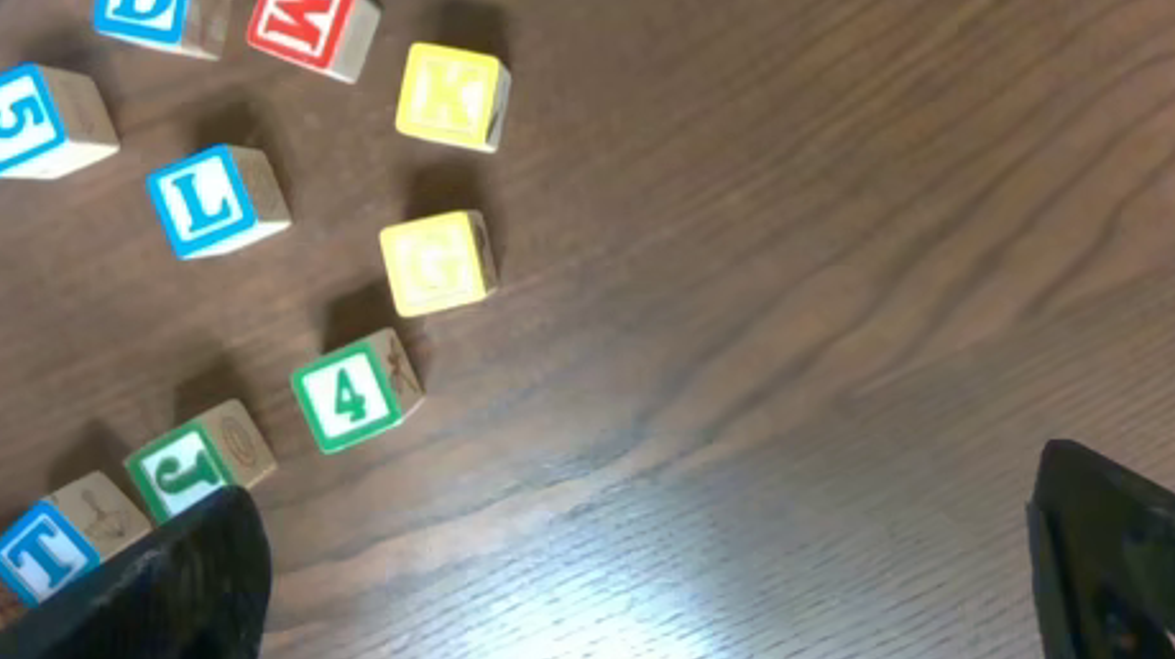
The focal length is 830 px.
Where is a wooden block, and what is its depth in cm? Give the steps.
Location: (435, 249)
Edges: (428, 217), (449, 307)
Size in pixels = √((449 − 428)² + (307 − 217)²) = 92 px
Real size ≈ 3.1 cm
Distance = focal length × real size / size in pixels = 830 × 3.1 / 92 = 28.0 cm
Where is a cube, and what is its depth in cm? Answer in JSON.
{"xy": [315, 19], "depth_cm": 27.4}
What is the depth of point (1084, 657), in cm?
8.7
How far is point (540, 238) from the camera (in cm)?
30.7
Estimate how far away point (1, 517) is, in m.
0.31
